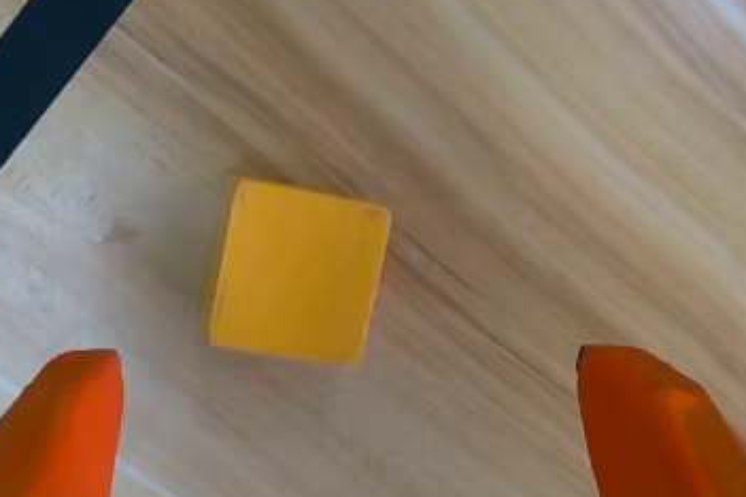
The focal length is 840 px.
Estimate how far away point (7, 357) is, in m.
0.23
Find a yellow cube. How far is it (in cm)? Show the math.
Pixel: (298, 270)
Edge pixels: (278, 355), (314, 189)
Apparent size = sqrt((314 - 278)**2 + (355 - 189)**2) = 170 px
Physical size ~ 4.1 cm
Distance from the camera = focal length * physical size / apparent size = 840 * 4.1 / 170 = 20.3 cm
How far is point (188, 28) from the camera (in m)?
0.22
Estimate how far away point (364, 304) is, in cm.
20.4
